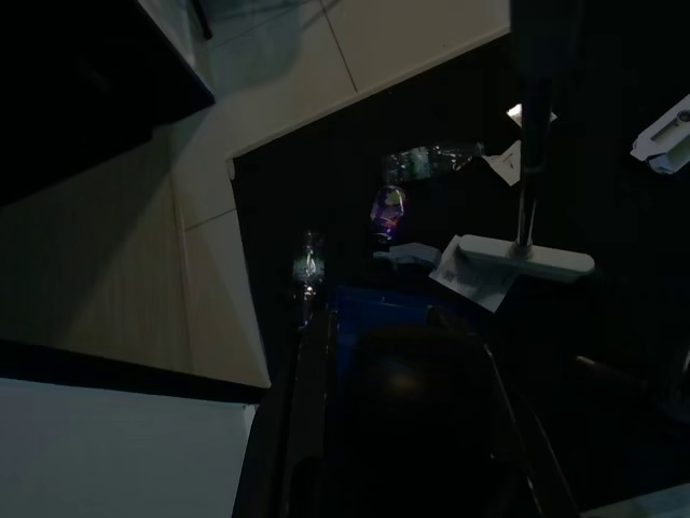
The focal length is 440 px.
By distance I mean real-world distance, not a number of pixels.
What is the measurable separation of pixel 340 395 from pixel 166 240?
964 millimetres

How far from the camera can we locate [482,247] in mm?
655

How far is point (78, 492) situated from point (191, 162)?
78.4cm

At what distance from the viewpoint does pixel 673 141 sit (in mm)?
667

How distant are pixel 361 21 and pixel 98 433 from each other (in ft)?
3.13

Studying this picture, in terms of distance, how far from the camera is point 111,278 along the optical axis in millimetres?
965

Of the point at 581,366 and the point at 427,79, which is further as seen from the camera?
the point at 427,79

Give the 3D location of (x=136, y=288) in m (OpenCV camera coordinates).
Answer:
(-0.442, 0.059, 0.936)

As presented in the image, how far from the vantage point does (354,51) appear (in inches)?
38.06

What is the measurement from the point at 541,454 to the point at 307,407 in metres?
0.04

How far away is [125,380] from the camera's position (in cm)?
45.2

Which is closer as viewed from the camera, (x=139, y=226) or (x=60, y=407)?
(x=60, y=407)

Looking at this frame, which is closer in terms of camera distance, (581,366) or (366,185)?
(581,366)

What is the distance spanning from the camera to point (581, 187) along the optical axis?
70.3 centimetres

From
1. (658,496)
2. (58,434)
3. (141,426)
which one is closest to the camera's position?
(58,434)

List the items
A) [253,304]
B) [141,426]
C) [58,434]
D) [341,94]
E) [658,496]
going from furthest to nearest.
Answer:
1. [341,94]
2. [253,304]
3. [658,496]
4. [141,426]
5. [58,434]

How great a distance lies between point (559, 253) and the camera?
59.8 centimetres

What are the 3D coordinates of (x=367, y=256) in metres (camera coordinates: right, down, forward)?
(0.040, -0.008, 0.776)

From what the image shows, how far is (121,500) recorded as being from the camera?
402 millimetres

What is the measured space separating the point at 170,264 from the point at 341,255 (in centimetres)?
38.6

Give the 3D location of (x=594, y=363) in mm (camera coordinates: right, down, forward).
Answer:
(352, 144, 614)

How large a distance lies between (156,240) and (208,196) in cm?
14.8

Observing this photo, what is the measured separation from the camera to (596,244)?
0.67 m
